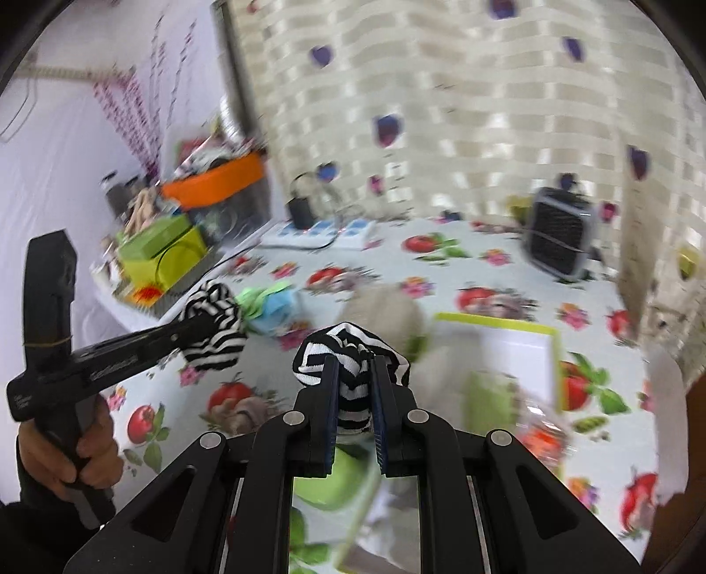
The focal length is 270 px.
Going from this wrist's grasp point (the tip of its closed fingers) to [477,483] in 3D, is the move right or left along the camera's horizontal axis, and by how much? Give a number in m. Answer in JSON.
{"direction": "right", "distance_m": 0.036}

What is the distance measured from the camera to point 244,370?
0.328m

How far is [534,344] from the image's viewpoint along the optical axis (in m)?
0.264

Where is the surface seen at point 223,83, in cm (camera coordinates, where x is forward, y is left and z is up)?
(50.5, 34.7, 57.9)

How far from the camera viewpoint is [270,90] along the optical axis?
46.6 centimetres

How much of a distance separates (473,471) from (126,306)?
0.814m

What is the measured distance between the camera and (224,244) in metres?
0.652

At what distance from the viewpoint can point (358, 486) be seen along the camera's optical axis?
0.171m

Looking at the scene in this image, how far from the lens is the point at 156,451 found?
23.7 centimetres

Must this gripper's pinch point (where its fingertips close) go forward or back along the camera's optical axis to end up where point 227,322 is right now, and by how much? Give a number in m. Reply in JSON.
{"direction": "forward", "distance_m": 0.064}

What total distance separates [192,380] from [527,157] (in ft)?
2.178

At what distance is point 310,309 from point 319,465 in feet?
1.110

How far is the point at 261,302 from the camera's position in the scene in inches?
14.74

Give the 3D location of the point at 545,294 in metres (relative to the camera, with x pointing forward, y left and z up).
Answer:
(0.330, -0.290, 0.003)

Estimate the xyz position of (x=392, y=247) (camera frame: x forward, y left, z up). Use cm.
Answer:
(49.6, -7.6, 9.0)

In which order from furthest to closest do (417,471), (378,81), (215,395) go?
(378,81)
(215,395)
(417,471)

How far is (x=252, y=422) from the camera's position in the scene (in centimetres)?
26.6

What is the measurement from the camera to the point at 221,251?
639 millimetres

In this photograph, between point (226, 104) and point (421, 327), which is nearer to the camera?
point (421, 327)

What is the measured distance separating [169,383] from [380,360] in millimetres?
372

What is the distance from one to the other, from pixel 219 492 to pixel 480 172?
1.811ft

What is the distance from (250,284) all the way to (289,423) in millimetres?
451

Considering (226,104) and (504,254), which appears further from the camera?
(226,104)

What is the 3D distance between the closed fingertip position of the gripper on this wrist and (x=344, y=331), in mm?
20

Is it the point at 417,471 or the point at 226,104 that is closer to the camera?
the point at 417,471

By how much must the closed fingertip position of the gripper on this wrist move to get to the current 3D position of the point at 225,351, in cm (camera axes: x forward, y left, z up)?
(5.0, 9.2, -0.3)

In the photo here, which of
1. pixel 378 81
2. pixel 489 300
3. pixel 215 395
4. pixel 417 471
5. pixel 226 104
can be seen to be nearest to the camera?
pixel 417 471
